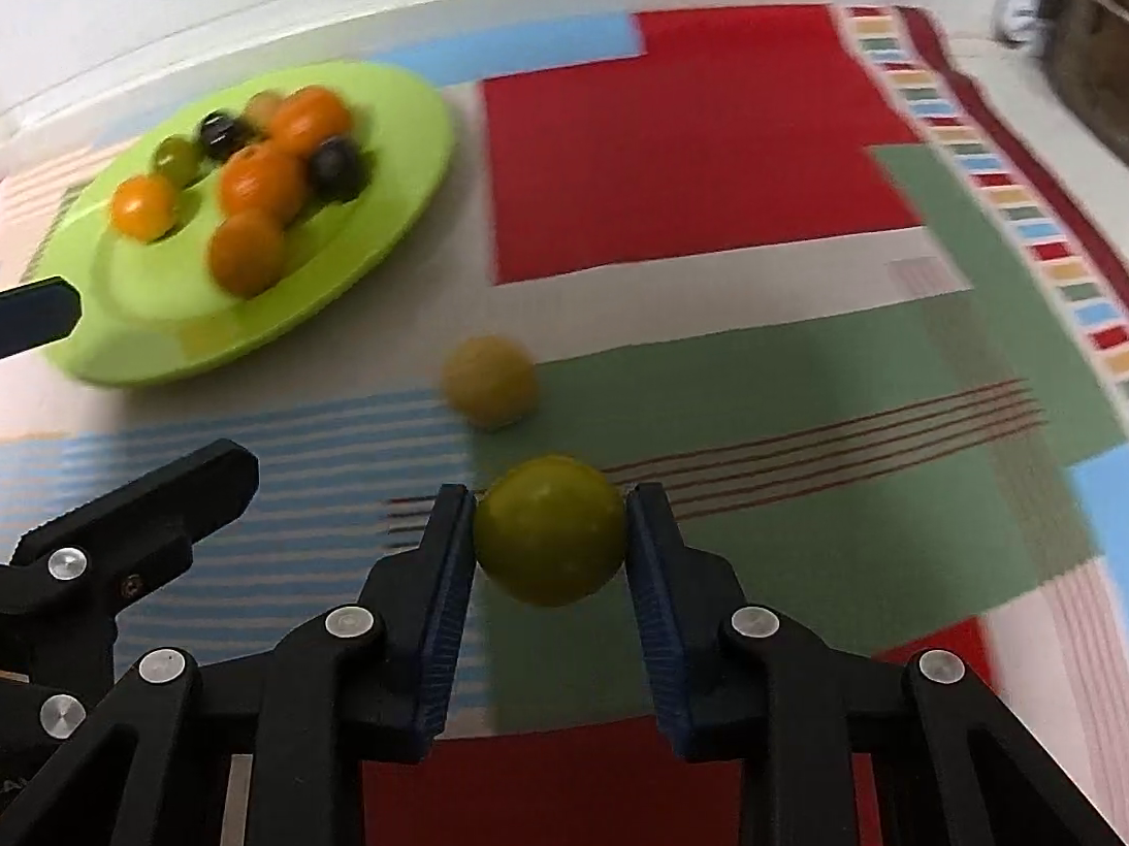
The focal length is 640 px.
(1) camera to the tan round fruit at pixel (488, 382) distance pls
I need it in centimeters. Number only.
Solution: 17.2
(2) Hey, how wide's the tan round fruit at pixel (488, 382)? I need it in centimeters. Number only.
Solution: 2.8
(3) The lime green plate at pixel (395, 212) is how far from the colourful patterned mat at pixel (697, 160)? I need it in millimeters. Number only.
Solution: 127
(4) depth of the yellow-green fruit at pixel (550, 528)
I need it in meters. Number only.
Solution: 0.105
